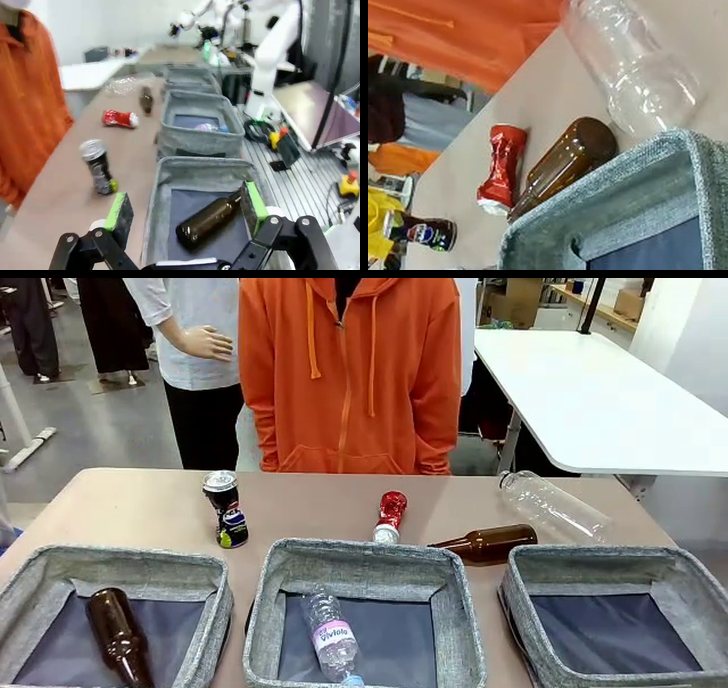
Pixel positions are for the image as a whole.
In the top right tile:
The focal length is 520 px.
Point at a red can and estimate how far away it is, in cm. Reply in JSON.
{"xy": [504, 167], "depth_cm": 72.4}
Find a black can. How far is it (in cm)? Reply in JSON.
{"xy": [424, 234], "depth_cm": 95.8}
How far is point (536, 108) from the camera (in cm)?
74.3
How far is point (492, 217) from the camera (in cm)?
81.9
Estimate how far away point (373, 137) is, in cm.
231.8
